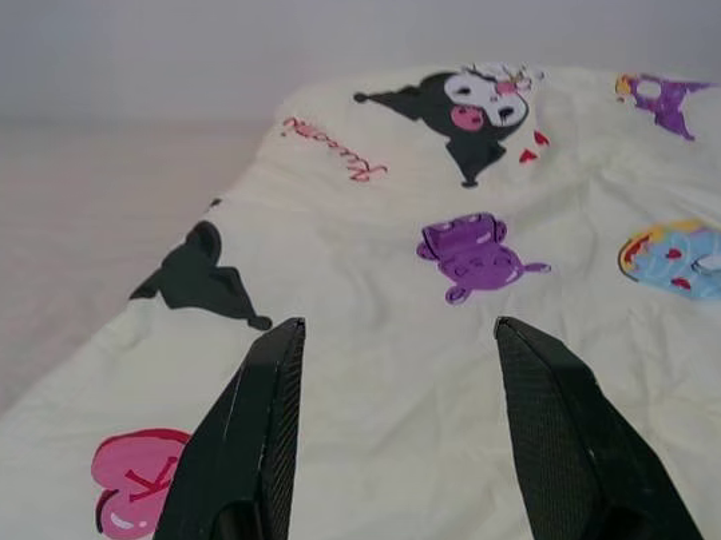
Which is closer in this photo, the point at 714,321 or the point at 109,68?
the point at 714,321

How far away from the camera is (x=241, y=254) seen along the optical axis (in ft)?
1.561

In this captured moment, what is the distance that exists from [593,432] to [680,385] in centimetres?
33.7

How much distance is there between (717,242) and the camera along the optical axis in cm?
47.4

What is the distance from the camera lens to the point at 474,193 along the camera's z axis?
1.870 ft

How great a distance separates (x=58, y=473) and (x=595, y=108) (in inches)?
26.56

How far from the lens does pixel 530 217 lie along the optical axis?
52.1 cm

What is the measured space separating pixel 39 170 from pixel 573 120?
2.489ft

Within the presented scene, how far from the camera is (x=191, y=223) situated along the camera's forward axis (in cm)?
64.1

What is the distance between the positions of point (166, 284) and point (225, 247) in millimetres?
64

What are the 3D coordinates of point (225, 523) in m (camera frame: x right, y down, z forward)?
(-0.016, 0.030, 0.064)

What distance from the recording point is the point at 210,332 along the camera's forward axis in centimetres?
40.0

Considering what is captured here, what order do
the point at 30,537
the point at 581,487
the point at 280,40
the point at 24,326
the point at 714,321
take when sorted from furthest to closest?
1. the point at 280,40
2. the point at 24,326
3. the point at 714,321
4. the point at 30,537
5. the point at 581,487

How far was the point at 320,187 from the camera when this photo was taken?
57.5 centimetres

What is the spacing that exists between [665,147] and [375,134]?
0.338m

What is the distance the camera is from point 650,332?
0.395 metres

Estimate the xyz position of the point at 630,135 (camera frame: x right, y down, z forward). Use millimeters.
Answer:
(322, -160, 644)

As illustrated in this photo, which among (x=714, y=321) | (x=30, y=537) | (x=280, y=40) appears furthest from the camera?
(x=280, y=40)

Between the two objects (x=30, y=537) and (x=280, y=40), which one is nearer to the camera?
(x=30, y=537)

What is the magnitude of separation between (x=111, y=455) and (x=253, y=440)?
0.930 ft

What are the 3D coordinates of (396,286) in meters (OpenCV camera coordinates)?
(0.029, 0.013, 0.439)

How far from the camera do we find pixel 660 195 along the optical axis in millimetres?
548

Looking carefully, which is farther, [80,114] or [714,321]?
[80,114]
